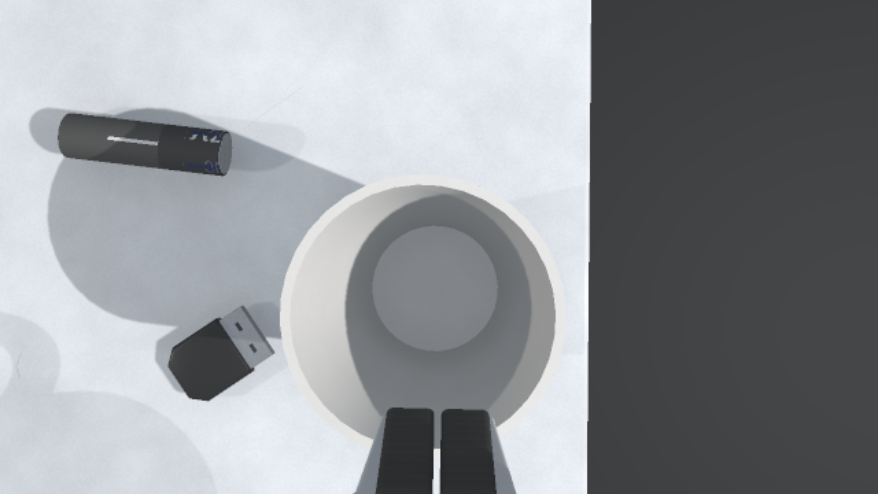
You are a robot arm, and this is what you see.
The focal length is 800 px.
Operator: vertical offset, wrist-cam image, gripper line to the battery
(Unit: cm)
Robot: up: 0.2 centimeters
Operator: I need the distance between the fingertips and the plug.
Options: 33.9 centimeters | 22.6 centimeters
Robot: 22.6 centimeters
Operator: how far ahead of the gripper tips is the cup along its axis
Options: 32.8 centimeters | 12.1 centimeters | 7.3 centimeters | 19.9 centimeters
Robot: 19.9 centimeters
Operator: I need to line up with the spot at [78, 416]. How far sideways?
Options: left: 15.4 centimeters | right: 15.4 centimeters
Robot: left: 15.4 centimeters
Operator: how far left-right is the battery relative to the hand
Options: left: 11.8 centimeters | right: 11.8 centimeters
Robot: left: 11.8 centimeters
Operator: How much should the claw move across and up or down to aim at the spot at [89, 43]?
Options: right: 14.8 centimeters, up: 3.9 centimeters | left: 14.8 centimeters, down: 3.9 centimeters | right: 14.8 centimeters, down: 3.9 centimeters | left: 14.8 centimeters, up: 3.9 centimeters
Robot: left: 14.8 centimeters, up: 3.9 centimeters
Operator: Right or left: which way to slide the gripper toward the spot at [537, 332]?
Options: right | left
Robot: right
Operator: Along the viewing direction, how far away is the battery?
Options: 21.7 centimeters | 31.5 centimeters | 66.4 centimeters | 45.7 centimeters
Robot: 31.5 centimeters
